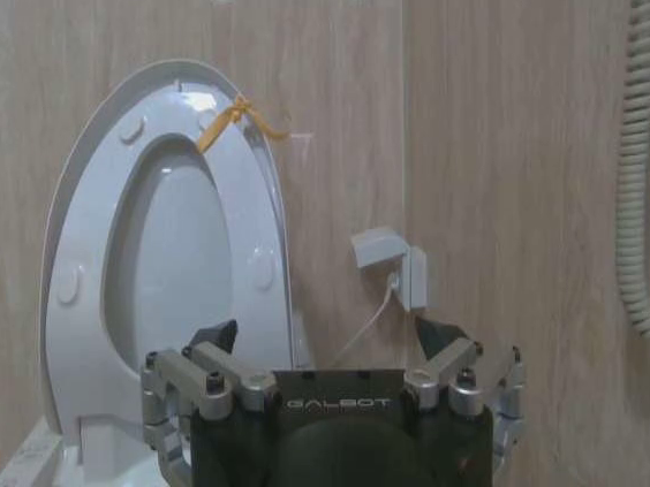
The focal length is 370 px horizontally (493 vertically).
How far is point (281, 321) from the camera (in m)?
0.562
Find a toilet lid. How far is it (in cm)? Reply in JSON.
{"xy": [165, 248], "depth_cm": 63.3}
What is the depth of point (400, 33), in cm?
92.0
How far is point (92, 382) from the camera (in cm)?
56.4
